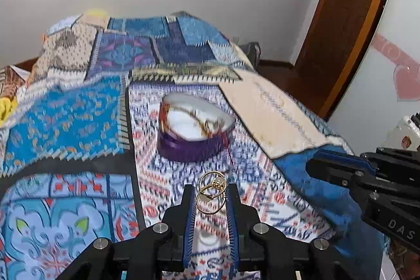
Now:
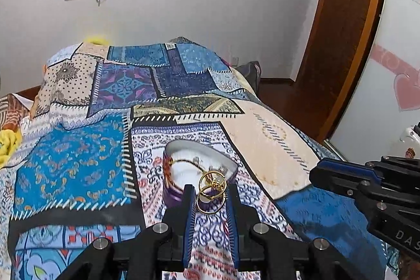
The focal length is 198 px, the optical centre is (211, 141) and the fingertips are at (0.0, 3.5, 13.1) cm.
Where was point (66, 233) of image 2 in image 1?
[53, 181]
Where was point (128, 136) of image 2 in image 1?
[125, 92]
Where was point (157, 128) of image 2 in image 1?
[154, 86]
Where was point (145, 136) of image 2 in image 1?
[143, 93]
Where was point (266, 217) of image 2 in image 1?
[263, 172]
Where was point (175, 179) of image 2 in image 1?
[171, 127]
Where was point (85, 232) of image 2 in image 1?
[73, 180]
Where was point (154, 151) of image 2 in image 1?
[151, 106]
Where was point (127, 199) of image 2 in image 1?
[120, 149]
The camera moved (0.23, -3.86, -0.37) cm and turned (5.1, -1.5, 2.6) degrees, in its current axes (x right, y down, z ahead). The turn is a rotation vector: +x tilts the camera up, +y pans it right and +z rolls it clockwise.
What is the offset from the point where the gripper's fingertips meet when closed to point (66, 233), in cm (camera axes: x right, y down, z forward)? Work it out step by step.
In image 1: (53, 181)
Lens distortion: too large to triangulate
Depth: about 15.6 cm
Right of the camera: about -16.0 cm
Down from the camera: about 10.2 cm
Offset = (right, down, depth) - fingertips = (-16.0, 10.2, 15.6) - (0.0, 3.5, 13.1) = (-16.0, 6.7, 2.5) cm
Between the fingers? no
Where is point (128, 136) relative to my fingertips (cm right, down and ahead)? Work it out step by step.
In image 1: (125, 92)
Lens distortion: too large to triangulate
Depth: about 30.5 cm
Right of the camera: about -13.8 cm
Down from the camera: about -0.7 cm
Offset = (right, down, depth) - fingertips = (-13.8, -0.7, 30.5) - (0.0, 3.5, 13.1) = (-13.8, -4.2, 17.4) cm
Between the fingers? no
